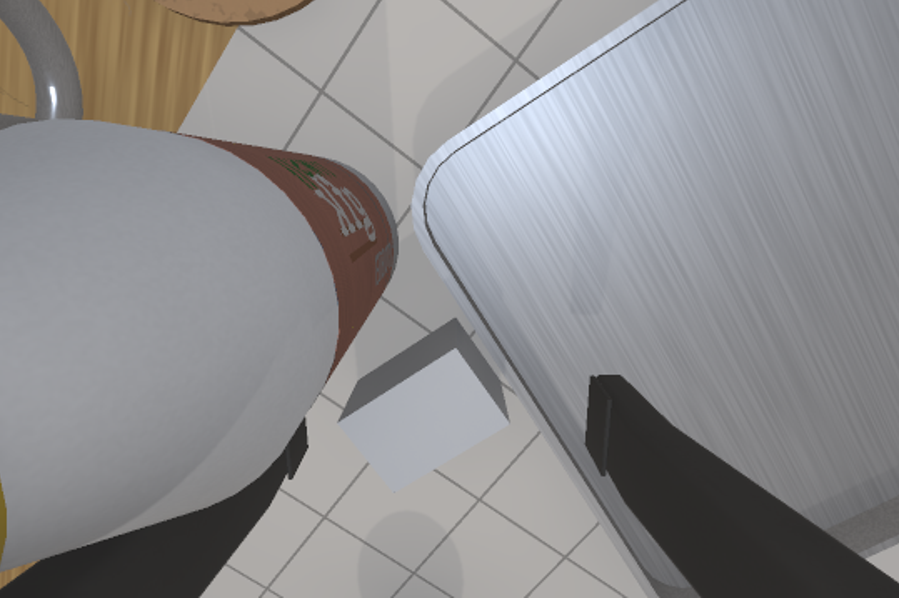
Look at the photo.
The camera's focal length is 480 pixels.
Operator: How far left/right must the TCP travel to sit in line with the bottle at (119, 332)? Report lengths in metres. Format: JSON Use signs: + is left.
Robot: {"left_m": 0.031}
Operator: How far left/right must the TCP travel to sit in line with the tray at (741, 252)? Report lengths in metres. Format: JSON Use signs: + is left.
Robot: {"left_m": -0.098}
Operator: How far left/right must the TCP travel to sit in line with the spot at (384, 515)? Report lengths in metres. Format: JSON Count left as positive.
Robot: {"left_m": 0.024}
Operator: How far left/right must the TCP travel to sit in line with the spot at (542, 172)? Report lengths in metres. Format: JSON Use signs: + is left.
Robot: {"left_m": -0.031}
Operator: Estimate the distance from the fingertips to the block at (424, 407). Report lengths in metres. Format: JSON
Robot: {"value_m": 0.007}
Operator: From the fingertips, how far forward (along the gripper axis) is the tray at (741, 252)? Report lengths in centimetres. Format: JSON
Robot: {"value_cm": 2.7}
